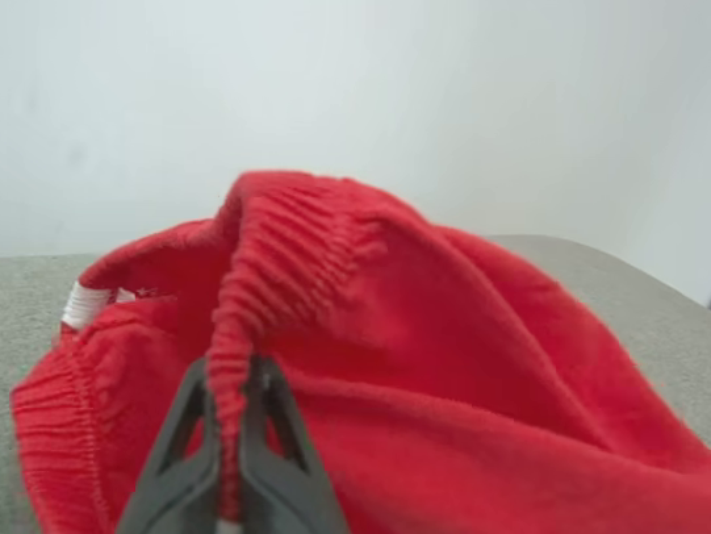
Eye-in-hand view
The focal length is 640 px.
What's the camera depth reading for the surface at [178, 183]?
Roughly 48.4cm from the viewpoint.

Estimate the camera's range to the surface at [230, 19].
Roughly 46.0cm.

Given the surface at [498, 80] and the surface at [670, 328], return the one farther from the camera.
The surface at [498, 80] is the more distant one.

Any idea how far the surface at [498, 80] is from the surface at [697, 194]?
That's roughly 41.2cm.

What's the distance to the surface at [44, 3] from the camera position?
37.7cm, roughly.

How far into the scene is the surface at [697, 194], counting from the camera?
Looks like 91.0cm.

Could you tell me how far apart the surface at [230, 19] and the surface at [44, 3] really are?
13.0cm

